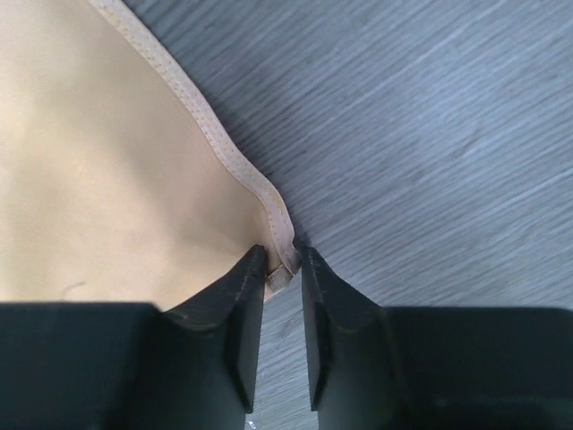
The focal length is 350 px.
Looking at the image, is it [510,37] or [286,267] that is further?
[286,267]

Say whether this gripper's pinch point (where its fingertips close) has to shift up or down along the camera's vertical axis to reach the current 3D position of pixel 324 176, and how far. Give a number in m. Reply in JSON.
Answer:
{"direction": "up", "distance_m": 0.033}

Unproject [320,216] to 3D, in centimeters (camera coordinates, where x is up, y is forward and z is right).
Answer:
(-0.1, 14.5, 1.4)

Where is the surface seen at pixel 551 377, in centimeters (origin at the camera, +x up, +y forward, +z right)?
(-1.4, 3.0, 2.3)

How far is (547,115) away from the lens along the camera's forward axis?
126mm

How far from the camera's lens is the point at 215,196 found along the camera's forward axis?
0.140 m

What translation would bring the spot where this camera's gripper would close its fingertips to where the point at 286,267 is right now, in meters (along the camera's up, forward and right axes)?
(-0.004, 0.000, 0.002)

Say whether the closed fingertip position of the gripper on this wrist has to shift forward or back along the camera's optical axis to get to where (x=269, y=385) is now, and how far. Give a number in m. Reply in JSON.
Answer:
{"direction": "forward", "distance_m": 0.041}

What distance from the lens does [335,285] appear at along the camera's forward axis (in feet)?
0.326

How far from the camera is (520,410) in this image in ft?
0.094

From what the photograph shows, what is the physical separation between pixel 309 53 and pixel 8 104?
0.110 meters

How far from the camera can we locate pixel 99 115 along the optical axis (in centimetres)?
12.8

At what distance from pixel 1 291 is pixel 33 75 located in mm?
108

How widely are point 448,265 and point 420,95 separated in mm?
75

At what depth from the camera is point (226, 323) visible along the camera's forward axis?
74mm

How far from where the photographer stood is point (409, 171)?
0.136m

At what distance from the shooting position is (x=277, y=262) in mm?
150

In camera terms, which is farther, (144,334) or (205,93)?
(205,93)

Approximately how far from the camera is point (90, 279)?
16.2 centimetres

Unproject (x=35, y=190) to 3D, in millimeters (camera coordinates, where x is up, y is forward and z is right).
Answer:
(10, 142, -104)

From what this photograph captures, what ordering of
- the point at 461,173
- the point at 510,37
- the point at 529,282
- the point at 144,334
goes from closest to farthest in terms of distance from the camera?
the point at 144,334
the point at 510,37
the point at 461,173
the point at 529,282

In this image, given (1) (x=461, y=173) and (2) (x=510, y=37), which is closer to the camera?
(2) (x=510, y=37)

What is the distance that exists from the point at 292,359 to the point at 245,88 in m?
0.134

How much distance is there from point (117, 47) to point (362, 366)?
12.3cm

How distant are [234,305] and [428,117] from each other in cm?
9.6

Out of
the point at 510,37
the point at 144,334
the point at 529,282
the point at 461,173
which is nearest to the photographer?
the point at 144,334

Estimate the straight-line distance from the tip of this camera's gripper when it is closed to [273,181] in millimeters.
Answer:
33
